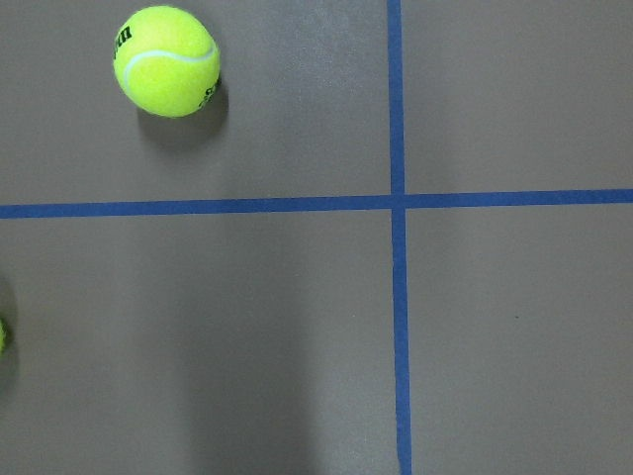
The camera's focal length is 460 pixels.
(1) Based on this photo, what's the distance between the spot at pixel x=104, y=457 and the spot at pixel x=226, y=122, in centimeters? Return JSON.
Solution: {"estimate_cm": 26.4}
(2) In three-dimensional space, how far apart are the spot at pixel x=583, y=245 and the spot at pixel x=1, y=378, in centimeters? Return JSON.
Solution: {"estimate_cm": 43.8}
(3) At what distance from the camera does the spot at pixel x=499, y=162 appear, in centimeters? Return JSON.
Solution: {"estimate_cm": 32.9}
(4) How far does the camera sit from the spot at pixel x=1, y=378, in centimeters? Return JSON.
Solution: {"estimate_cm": 34.0}
(5) What's the range from the camera to the spot at pixel x=448, y=293, in centimeters? Return JSON.
Solution: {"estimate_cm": 32.8}
(6) Compute the depth of the spot at pixel x=226, y=122 in camera coordinates. Measure in centimeters. Return JSON.
Solution: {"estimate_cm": 33.8}
(7) Can you estimate how far the spot at pixel x=448, y=293 is from the spot at pixel x=108, y=378, in centimeters? Return JSON.
Solution: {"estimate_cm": 25.7}
